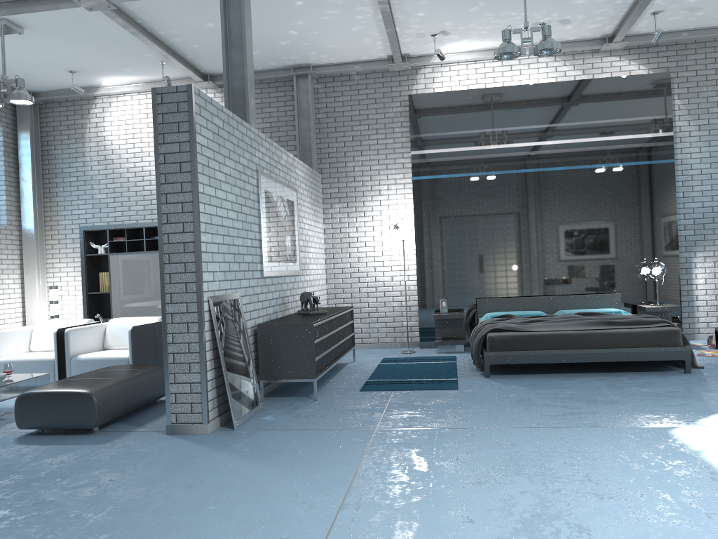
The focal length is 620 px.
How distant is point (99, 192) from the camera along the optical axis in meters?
9.39

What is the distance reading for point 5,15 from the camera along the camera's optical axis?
6.34 metres

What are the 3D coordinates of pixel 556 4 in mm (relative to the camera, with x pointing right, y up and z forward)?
(2222, 2980, 7000)

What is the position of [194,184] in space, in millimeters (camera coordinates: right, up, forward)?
(-1173, 608, 4436)

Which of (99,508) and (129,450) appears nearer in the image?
(99,508)

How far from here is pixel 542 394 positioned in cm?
524

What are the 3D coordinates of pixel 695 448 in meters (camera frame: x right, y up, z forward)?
(1.94, -1.03, 3.58)

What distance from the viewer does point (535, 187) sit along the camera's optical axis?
831cm

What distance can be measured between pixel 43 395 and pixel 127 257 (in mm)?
4352

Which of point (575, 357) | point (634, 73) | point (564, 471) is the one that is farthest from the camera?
point (634, 73)

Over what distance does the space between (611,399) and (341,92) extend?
5.73m

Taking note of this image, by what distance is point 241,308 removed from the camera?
518cm

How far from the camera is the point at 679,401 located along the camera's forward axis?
4755 mm

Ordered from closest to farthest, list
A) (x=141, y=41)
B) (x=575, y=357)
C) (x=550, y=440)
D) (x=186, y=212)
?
(x=550, y=440) < (x=186, y=212) < (x=575, y=357) < (x=141, y=41)

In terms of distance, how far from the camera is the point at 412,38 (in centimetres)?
783

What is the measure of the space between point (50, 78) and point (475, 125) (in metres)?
5.95

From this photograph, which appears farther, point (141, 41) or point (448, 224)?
point (448, 224)

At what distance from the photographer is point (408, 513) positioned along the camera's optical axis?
9.30 ft

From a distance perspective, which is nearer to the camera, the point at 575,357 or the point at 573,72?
the point at 575,357

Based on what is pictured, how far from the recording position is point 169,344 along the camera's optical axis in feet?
14.7

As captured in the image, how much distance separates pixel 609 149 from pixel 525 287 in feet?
6.91

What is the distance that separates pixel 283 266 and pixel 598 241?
4285mm

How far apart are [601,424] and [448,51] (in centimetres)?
578
